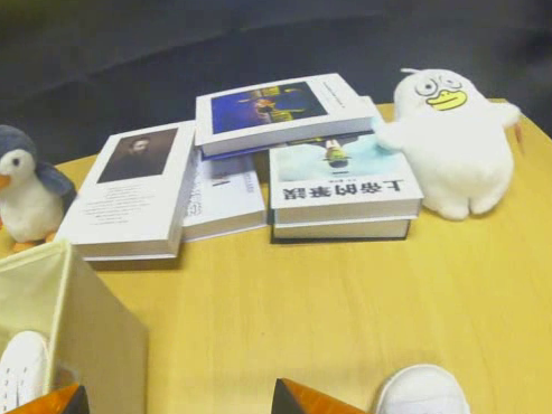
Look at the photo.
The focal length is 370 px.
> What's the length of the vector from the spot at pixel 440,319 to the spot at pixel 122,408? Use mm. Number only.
326
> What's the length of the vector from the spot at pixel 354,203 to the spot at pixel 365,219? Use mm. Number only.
34
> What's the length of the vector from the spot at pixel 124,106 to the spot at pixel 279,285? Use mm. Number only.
592
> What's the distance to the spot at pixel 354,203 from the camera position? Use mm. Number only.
392
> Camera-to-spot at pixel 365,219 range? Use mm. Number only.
413
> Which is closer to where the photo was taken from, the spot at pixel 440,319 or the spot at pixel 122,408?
spot at pixel 122,408
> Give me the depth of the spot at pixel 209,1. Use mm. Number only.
596
